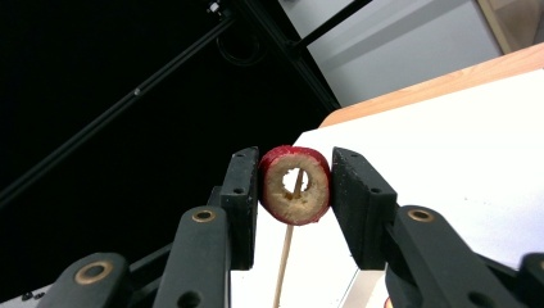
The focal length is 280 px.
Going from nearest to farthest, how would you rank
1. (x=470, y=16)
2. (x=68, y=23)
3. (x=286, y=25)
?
(x=68, y=23) < (x=470, y=16) < (x=286, y=25)

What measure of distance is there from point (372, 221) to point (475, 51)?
5.107 ft

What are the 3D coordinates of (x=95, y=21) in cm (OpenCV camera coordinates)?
(-70.9, -53.4, 111.5)

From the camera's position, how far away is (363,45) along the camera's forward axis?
1535mm

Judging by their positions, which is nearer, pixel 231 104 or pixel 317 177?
pixel 317 177

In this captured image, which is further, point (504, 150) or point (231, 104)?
point (231, 104)

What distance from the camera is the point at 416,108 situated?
1.270 feet

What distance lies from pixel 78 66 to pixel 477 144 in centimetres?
128.5

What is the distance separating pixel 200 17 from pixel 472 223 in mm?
1446

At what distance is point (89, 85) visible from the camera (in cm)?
108.3

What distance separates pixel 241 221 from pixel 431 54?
5.238 ft

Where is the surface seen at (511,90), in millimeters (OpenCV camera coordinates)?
(251, -66, 289)

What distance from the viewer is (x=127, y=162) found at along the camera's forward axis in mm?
1137

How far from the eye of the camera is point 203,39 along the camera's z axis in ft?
4.39

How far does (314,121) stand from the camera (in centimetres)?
168.6

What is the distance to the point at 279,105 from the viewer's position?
155.5 cm

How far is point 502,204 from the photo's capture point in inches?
8.17
